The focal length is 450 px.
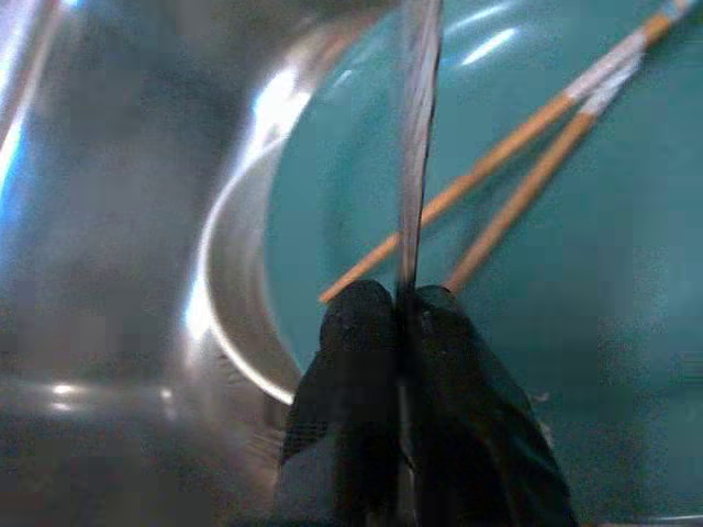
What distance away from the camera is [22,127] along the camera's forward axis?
237 mm

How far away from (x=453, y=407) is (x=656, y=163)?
4.52 inches

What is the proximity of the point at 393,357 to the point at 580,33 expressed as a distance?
148mm

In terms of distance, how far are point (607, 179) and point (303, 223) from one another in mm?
109

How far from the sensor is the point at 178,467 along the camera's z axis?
0.248 meters

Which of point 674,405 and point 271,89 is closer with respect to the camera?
point 674,405

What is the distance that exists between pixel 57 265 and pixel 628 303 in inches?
10.99

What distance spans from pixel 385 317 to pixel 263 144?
9.75 inches

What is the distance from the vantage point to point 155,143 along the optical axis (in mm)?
274

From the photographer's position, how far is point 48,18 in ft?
0.771

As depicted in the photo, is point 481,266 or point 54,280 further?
point 54,280

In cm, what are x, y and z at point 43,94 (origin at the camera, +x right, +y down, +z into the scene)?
(-16.9, -9.4, 23.8)

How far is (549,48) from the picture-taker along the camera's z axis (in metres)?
0.162

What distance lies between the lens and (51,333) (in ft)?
0.814

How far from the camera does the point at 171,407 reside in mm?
274

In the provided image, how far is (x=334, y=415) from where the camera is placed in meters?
0.061

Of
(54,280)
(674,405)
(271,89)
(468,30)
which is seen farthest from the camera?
(271,89)

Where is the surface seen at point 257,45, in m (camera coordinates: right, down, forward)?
(-0.064, -0.145, 0.286)

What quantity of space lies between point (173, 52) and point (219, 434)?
0.233 metres

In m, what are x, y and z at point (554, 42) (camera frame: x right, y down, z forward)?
(0.073, -0.083, 0.162)

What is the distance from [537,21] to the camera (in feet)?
0.549

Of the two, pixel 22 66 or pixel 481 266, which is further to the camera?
pixel 22 66

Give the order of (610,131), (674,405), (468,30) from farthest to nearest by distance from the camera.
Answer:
(468,30) > (610,131) > (674,405)
